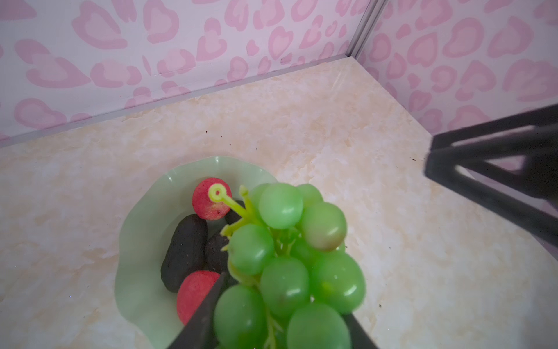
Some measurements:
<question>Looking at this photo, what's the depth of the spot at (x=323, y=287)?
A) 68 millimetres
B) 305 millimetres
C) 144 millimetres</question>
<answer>A) 68 millimetres</answer>
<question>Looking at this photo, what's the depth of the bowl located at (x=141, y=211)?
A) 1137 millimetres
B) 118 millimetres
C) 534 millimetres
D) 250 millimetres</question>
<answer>D) 250 millimetres</answer>
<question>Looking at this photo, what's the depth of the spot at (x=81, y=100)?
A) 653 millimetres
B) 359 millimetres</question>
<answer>B) 359 millimetres</answer>
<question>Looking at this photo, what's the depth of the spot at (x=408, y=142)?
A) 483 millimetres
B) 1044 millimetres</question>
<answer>A) 483 millimetres</answer>
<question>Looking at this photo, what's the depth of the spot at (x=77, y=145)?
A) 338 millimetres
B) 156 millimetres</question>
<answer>A) 338 millimetres</answer>
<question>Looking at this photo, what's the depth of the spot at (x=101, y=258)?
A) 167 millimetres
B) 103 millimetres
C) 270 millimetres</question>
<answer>C) 270 millimetres</answer>
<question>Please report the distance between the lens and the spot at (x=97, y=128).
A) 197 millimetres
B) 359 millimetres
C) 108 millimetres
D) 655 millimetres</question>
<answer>B) 359 millimetres</answer>
